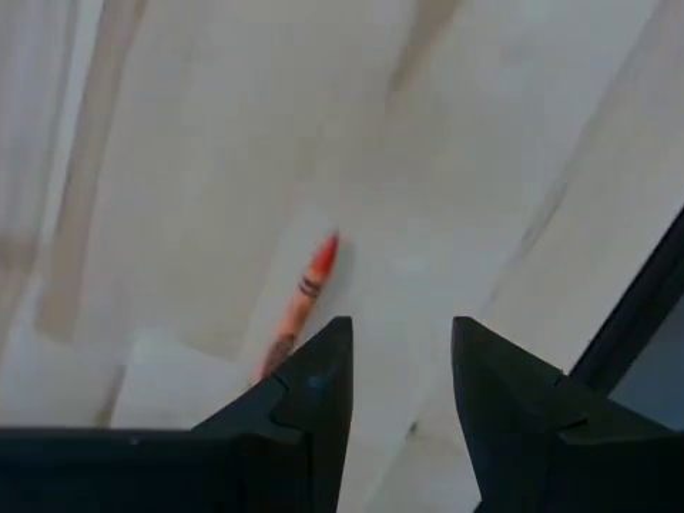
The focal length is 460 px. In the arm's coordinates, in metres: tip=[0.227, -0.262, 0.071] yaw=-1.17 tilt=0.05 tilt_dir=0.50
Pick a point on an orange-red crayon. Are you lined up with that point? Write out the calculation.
Orange-red crayon: pixel (305, 291)
Where the gripper would land: (391, 247)
Error right in the picture: about -0.036 m
Error up in the picture: about -0.019 m
Picture right, in the arm's axes = (cos(yaw), sin(yaw)) = (cos(-1.17), sin(-1.17)) = (0.390, -0.921)
Picture up, in the arm's axes = (-sin(yaw), cos(yaw)) = (0.921, 0.390)
Move = error right * picture right + error up * picture up = -0.036 * (0.390, -0.921) + (-0.019) * (0.921, 0.390) = (-0.032, 0.026) m
Target = tip + move = (0.227, -0.262) + (-0.032, 0.026) = (0.195, -0.236) m
Length of the move = sqrt((-0.032)^2 + 0.026^2) = 0.041 m
Lined up (within 0.02 m)? 0.041 >= 0.02, so no
